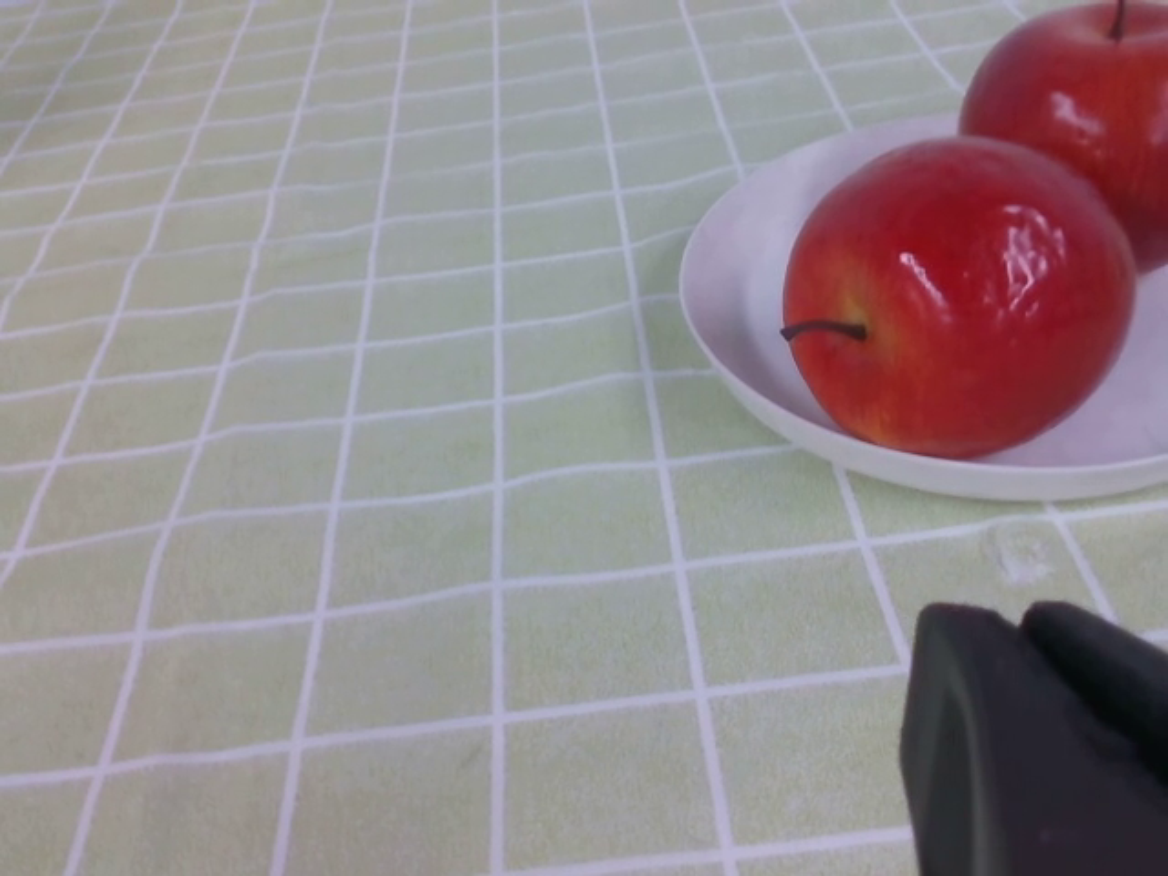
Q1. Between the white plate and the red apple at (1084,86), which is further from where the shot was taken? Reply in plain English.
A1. That would be the white plate.

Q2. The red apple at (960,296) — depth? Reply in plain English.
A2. The camera is 25.1 cm from the red apple at (960,296).

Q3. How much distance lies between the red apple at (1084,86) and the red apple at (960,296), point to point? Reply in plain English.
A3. Estimated: 8.6 cm.

